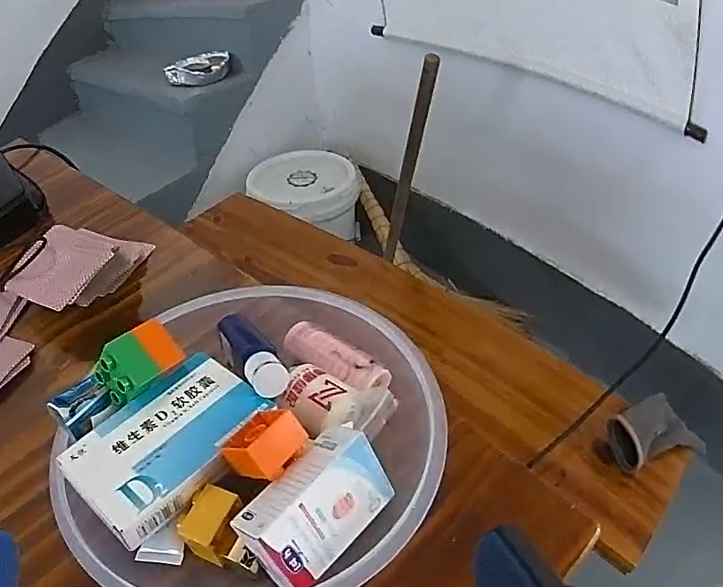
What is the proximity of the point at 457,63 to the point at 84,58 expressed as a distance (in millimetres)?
1469

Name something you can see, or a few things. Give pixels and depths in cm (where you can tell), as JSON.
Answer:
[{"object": "grey cloth", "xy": [650, 442], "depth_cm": 61.0}, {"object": "pink-labelled box", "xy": [318, 513], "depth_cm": 23.5}, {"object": "clear plastic bowl", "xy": [420, 389]}]

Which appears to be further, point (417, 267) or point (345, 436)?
point (417, 267)

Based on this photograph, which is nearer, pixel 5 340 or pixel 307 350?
pixel 307 350

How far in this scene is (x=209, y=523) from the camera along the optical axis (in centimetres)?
23.9

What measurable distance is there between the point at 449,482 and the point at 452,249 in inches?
47.14

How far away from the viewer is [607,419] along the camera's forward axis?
2.227 feet

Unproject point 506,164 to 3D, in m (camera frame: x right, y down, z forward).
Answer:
(0.337, -0.297, 1.195)

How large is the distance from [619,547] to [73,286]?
2.094 feet

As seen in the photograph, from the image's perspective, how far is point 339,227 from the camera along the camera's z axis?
141.2 cm

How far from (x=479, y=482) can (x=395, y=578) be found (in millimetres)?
73

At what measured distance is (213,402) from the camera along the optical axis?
28.3 centimetres

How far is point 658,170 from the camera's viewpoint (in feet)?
2.985

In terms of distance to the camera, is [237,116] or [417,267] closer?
[237,116]

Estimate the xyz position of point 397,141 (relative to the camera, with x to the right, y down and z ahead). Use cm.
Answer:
(10.6, -40.6, 141.9)

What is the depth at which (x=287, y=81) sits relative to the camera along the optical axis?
4.744 ft

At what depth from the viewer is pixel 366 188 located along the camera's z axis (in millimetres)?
1488

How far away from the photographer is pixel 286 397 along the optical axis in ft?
0.971
